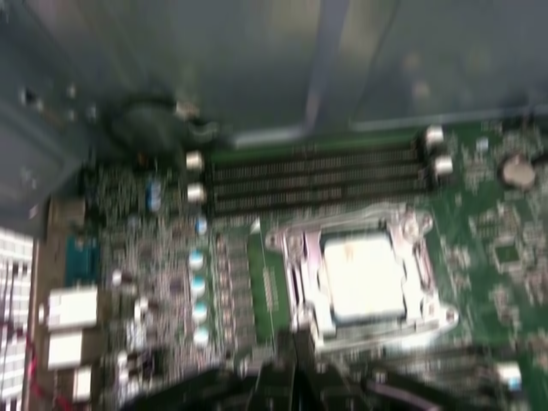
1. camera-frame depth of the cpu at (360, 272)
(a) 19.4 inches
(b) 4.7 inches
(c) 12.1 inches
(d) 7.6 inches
d
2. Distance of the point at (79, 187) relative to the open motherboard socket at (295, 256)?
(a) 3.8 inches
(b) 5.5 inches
b
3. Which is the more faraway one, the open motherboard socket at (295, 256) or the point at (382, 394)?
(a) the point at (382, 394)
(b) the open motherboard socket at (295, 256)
b
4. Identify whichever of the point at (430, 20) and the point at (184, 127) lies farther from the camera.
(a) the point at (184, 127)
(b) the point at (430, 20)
a
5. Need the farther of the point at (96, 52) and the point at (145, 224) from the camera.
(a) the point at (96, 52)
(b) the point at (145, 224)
b
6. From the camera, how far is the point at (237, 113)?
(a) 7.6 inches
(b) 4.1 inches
a
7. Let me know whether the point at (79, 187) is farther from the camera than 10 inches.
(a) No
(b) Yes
a
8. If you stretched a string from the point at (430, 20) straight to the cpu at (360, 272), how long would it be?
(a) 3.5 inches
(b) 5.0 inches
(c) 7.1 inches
b
